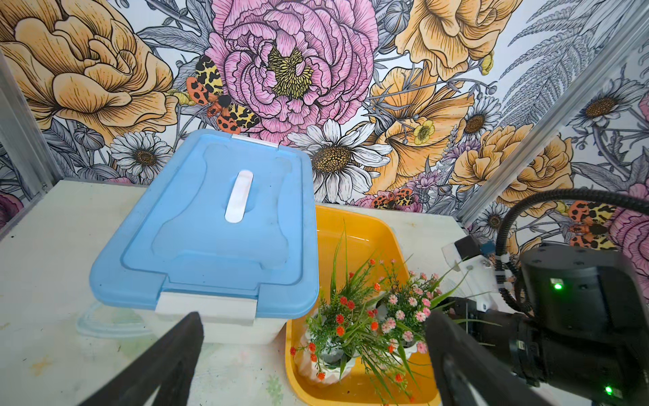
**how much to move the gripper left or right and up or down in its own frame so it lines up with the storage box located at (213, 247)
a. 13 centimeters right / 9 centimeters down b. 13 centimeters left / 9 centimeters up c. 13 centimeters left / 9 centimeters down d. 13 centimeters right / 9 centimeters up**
c.

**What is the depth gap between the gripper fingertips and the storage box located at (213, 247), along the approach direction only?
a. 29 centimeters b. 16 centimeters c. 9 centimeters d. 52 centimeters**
b.

